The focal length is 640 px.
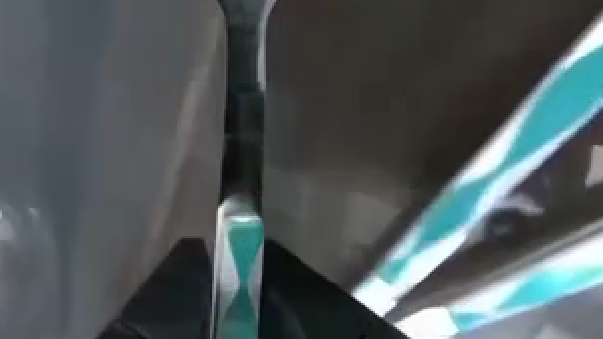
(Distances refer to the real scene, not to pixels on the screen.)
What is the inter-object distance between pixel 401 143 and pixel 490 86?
17 mm

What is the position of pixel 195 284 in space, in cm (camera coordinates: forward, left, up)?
(8.4, 1.4, -1.5)

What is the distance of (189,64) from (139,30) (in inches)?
0.46

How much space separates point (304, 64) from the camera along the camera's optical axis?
0.113 m

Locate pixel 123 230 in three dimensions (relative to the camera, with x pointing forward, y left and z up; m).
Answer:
(0.139, 0.040, -0.014)

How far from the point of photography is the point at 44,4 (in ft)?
0.403

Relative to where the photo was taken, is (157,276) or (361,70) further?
(361,70)

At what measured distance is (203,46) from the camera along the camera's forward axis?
0.383 feet

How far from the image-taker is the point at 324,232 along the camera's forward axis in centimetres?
12.5

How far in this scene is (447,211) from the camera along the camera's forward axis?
0.117 m

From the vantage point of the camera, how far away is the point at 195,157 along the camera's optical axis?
126mm

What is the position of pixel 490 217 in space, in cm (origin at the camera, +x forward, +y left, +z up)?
(11.5, -3.1, -0.8)

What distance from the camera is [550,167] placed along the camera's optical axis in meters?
0.109

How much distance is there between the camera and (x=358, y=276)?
0.127 metres

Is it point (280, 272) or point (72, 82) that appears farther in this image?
point (72, 82)

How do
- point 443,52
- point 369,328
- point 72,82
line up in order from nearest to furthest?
point 369,328 < point 443,52 < point 72,82

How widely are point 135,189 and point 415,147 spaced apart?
58mm

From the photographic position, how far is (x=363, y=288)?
12.7cm

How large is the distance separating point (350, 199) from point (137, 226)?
48mm

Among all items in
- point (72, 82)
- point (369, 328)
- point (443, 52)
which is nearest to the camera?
point (369, 328)

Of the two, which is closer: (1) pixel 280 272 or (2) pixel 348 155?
(1) pixel 280 272

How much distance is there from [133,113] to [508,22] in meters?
0.069
